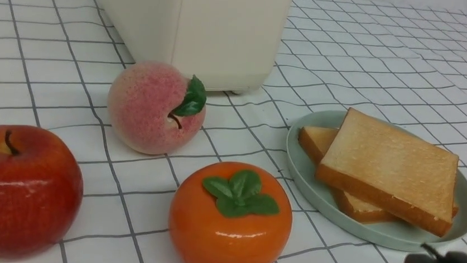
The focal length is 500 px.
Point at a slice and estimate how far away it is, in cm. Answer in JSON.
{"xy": [382, 165], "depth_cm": 44.5}
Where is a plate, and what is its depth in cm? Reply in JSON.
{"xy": [394, 234], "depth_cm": 42.1}
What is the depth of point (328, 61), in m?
0.687
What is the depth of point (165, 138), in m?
0.399
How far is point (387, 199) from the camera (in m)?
0.416
